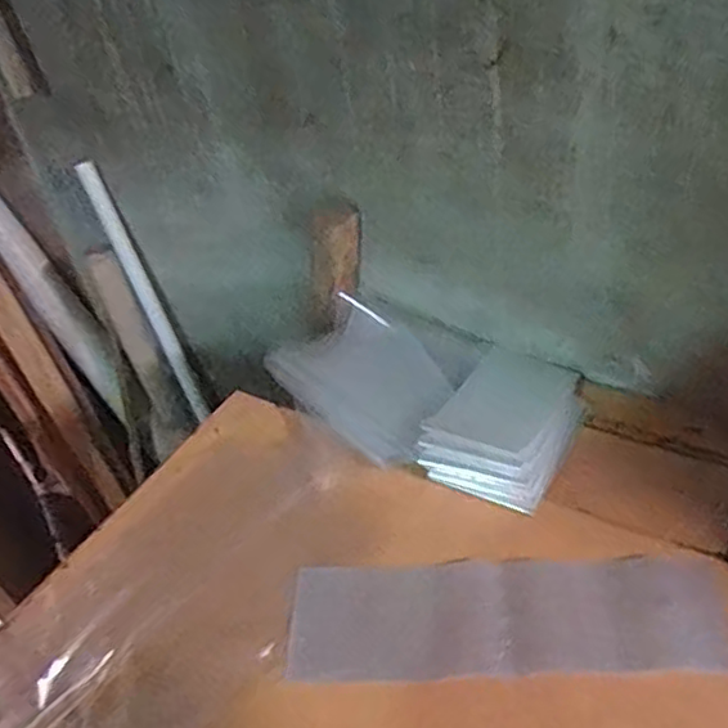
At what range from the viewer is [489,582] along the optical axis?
2.206 feet

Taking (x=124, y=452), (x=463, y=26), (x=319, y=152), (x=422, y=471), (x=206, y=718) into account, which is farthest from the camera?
(x=124, y=452)

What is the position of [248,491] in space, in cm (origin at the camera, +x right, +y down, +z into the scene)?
(-11.7, 13.0, 77.7)

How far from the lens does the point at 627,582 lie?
66.3 cm

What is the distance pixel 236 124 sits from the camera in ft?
3.157

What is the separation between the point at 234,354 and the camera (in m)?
1.238

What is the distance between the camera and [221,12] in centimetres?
87.0

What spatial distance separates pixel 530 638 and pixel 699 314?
1.156 feet

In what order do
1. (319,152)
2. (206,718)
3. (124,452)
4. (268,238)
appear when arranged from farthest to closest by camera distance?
(124,452) > (268,238) > (319,152) > (206,718)

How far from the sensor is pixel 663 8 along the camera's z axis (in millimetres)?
602

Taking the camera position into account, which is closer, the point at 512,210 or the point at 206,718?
the point at 206,718

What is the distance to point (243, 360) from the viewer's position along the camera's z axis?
122.5 centimetres

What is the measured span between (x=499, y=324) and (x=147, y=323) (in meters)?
0.679

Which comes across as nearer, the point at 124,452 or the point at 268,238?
the point at 268,238

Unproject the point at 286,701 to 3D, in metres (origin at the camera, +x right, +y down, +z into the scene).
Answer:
(-0.061, 0.266, 0.603)

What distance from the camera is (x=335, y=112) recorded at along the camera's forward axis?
2.794 feet

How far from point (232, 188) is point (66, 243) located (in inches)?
14.87

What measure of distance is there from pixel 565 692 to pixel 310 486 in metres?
0.305

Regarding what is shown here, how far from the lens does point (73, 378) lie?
1.460m

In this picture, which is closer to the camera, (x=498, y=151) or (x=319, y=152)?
(x=498, y=151)

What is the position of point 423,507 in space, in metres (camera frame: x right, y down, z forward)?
(0.059, 0.140, 0.742)

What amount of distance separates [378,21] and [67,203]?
681 millimetres

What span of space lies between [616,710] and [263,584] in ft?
1.024
